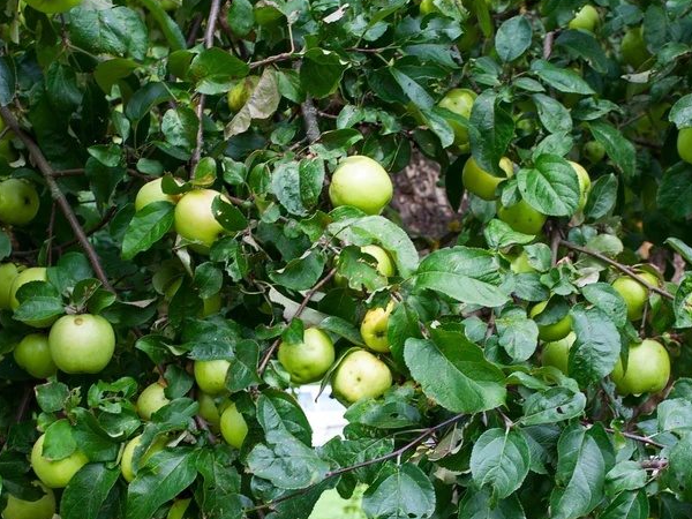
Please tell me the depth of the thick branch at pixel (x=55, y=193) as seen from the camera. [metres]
Depth: 1.276 metres.
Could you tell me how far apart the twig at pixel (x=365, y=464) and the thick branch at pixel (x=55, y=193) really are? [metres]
Around 0.453 metres.
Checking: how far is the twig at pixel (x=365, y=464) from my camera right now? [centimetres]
105.3 centimetres.
